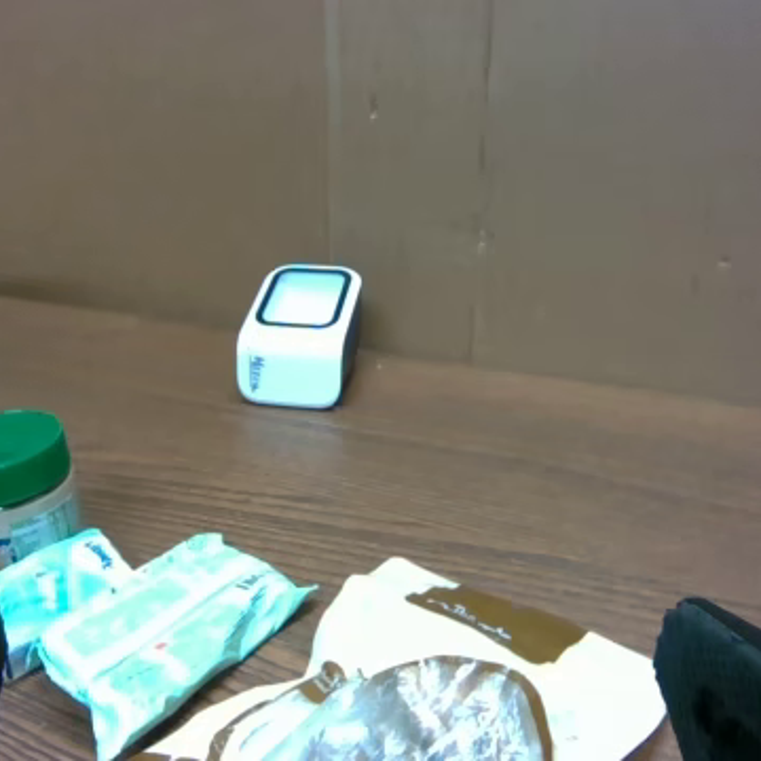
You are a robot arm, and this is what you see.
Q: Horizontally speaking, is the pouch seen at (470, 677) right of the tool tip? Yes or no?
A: Yes
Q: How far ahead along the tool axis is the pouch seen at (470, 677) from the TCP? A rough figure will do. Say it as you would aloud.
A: Five inches
